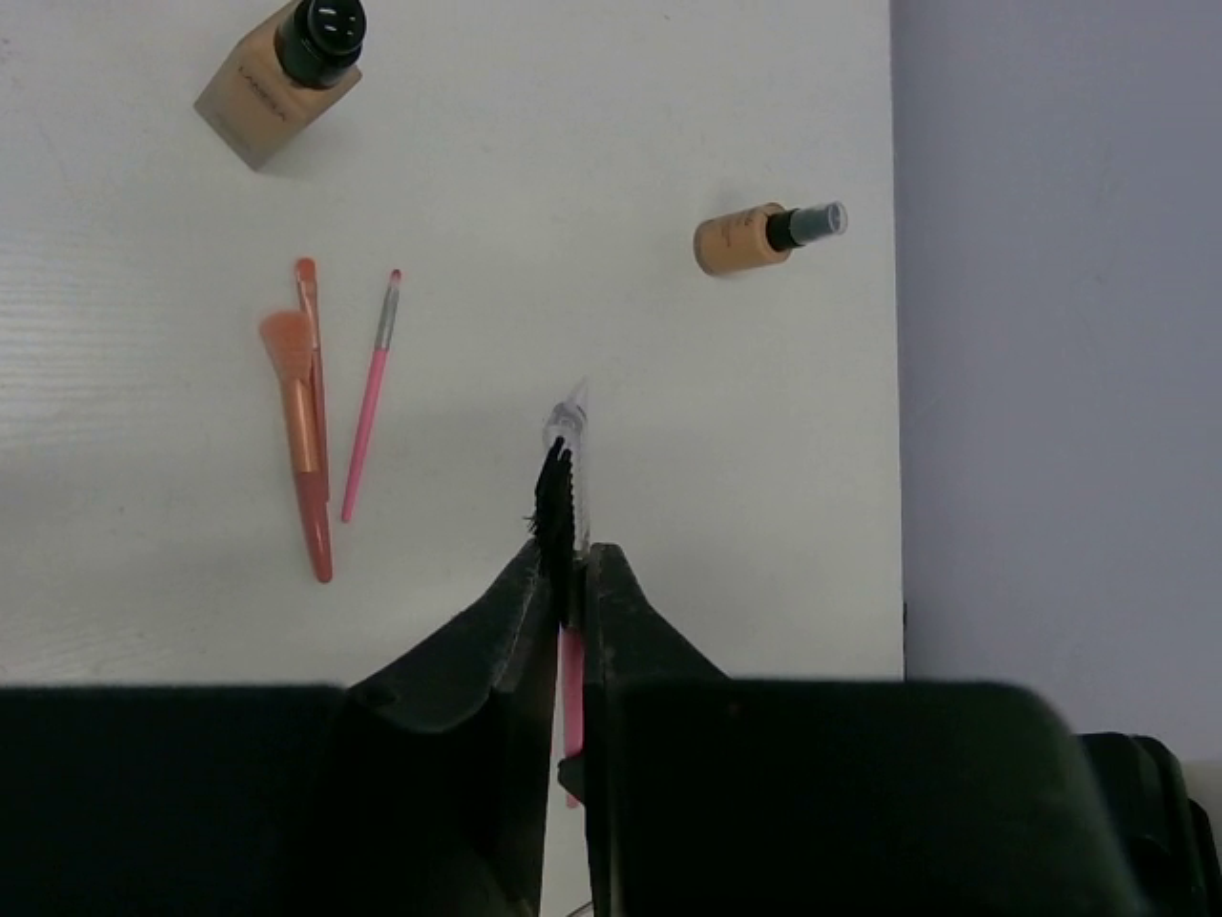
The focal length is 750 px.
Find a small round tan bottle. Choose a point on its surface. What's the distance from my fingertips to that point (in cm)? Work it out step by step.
Where the fingertips would meet: at (575, 555), depth ≈ 14.9 cm
Small round tan bottle: at (757, 237), depth ≈ 44.0 cm
Forward = object depth - fingertip depth = 44.0 - 14.9 = 29.1 cm
Right of the fingertips ≈ 9.6 cm
Down from the fingertips ≈ -15.4 cm
Total distance = sqrt(forward^2 + right^2 + down^2) = sqrt(29.1^2 + 9.6^2 + (-15.4)^2) = 34.3 cm
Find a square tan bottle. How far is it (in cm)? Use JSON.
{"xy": [291, 67], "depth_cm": 24.2}
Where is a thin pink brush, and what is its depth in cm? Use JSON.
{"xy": [392, 291], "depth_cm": 34.4}
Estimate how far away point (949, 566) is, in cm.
69.7
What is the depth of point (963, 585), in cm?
69.0
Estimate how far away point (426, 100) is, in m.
0.351
